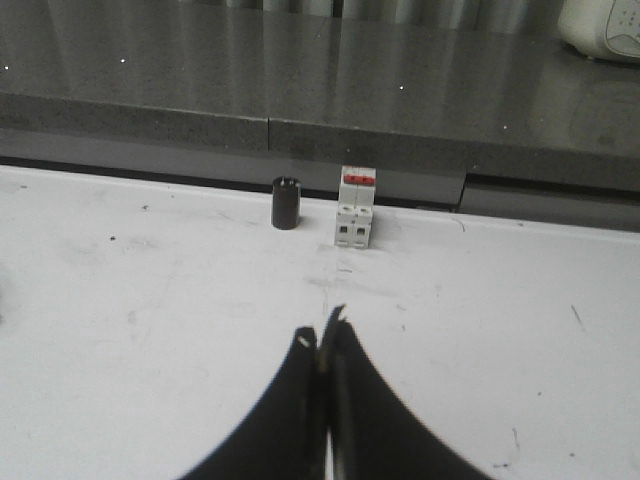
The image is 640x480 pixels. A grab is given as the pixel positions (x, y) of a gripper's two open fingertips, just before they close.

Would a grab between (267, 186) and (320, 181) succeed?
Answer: No

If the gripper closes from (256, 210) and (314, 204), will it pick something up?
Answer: Yes

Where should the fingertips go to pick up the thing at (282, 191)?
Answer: [[267, 203], [305, 210]]

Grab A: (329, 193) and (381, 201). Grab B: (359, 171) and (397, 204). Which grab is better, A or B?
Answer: A

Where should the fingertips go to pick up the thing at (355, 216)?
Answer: [[328, 197], [383, 203]]

